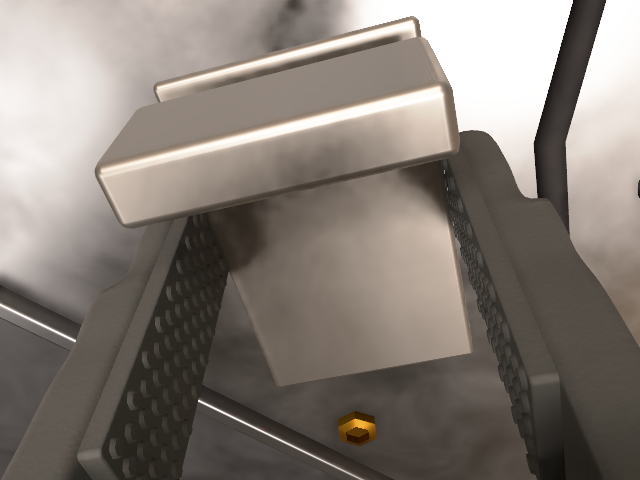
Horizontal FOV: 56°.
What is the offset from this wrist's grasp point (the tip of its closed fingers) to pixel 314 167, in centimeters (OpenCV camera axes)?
(-0.3, 0.2, -5.7)

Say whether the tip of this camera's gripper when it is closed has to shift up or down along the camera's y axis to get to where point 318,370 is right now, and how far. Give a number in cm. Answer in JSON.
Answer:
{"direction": "down", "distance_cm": 4.7}

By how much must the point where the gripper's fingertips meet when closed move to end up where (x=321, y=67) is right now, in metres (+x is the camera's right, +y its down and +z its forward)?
(-0.001, -0.016, -0.045)

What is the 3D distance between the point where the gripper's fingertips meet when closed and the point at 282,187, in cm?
5.6

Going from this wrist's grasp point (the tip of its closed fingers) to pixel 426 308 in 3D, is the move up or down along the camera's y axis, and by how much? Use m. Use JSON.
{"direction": "down", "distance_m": 0.029}

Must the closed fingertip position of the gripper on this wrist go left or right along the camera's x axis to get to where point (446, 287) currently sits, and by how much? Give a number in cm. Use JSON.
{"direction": "right", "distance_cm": 2.9}

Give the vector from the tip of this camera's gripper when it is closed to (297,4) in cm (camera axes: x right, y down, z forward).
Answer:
(-1.1, -8.1, 9.4)

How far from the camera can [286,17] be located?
0.242 m

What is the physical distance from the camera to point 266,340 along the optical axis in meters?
0.156

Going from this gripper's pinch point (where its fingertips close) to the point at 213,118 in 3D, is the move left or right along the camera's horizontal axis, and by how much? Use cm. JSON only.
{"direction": "left", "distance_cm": 1.8}

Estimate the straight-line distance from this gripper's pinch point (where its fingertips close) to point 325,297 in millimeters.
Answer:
26

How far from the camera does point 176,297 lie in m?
0.113

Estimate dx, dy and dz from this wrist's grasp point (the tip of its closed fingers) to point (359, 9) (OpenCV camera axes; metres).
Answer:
(0.014, -0.079, 0.095)

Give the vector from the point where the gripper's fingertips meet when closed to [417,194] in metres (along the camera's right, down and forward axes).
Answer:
(0.020, 0.002, -0.013)

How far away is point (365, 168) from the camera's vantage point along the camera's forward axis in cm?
8.9

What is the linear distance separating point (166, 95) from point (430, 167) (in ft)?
0.185

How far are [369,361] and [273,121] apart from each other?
0.091 meters

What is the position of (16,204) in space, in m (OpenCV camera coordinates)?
(-0.146, -0.017, 0.292)

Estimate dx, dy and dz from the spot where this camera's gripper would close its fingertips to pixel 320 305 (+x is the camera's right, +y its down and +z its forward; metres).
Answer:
(-0.002, 0.028, 0.004)
